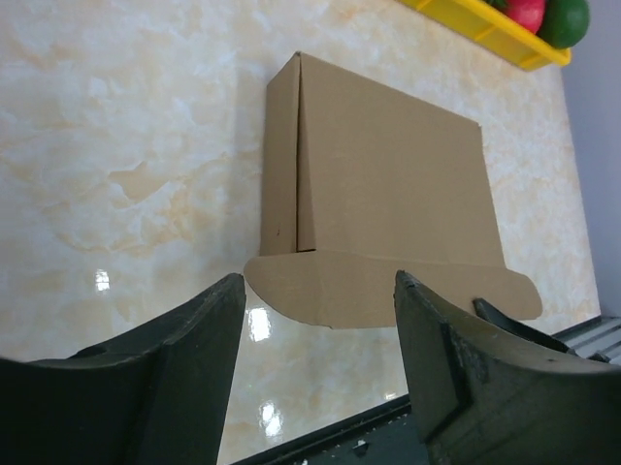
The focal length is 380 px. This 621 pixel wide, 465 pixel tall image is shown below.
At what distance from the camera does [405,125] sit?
1.267ft

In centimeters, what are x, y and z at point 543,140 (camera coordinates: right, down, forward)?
(40.6, -16.4, 66.7)

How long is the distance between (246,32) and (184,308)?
0.350 metres

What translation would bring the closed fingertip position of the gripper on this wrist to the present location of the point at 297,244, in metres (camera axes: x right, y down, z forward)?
(-0.015, -0.010, 0.157)

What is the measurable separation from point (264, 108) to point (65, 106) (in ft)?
0.553

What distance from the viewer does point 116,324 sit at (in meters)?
0.286

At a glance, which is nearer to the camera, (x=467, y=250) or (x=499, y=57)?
(x=467, y=250)

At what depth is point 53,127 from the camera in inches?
10.98

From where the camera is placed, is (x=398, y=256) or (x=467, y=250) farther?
(x=467, y=250)

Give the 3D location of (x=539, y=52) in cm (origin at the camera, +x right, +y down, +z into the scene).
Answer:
(35.1, -28.2, 58.6)

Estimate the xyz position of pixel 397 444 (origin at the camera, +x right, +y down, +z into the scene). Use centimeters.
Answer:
(8.9, 23.0, 41.0)

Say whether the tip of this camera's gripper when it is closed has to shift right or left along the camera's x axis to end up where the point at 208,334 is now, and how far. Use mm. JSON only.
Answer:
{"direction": "left", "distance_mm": 30}

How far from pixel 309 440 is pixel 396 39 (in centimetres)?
48.3

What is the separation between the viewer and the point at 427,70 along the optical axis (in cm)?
51.6

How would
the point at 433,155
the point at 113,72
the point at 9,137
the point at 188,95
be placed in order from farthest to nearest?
1. the point at 433,155
2. the point at 188,95
3. the point at 113,72
4. the point at 9,137

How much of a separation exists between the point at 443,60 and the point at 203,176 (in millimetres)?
401

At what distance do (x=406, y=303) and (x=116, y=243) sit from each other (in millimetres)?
248

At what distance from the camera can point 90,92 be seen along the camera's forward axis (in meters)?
0.295

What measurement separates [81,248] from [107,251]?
1.7cm

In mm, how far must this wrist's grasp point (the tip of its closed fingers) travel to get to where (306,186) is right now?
174

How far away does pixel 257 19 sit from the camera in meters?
0.383

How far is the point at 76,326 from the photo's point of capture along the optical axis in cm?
27.2

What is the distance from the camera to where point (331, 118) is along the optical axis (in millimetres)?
336

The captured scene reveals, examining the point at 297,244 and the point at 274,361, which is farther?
the point at 274,361

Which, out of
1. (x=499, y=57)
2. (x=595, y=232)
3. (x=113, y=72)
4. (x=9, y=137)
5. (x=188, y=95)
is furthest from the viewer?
(x=595, y=232)

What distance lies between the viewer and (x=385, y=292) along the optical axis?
0.298 m

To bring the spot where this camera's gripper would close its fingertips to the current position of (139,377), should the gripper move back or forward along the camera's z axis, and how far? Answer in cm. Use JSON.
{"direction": "back", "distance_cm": 8.4}
